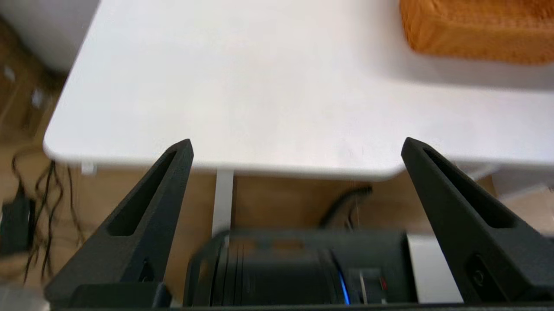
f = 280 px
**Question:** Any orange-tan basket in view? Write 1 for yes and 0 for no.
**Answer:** 1

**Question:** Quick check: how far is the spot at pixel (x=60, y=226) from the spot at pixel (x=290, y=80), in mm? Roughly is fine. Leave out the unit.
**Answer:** 883

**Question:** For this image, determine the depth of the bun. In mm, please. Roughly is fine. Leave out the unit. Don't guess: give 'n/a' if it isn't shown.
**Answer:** n/a

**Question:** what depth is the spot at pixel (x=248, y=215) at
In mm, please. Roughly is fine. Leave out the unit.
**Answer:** 837

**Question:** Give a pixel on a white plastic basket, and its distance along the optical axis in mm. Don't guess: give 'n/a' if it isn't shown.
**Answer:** n/a

